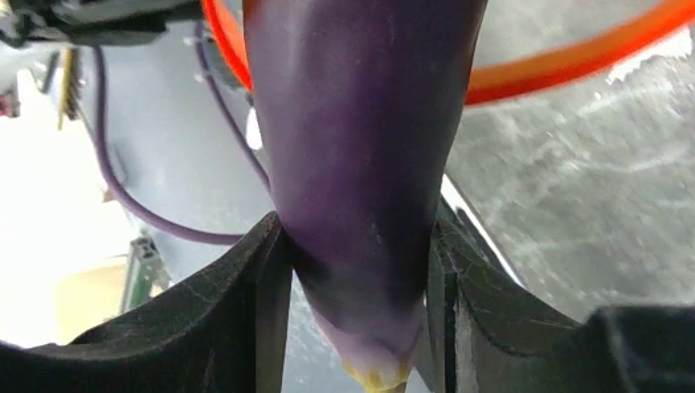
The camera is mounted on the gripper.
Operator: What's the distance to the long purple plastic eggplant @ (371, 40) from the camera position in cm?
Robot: About 9.4 cm.
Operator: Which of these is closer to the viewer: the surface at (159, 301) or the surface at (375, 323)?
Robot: The surface at (159, 301).
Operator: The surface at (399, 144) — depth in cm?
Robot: About 10.9 cm.
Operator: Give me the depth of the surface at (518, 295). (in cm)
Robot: About 9.0 cm.
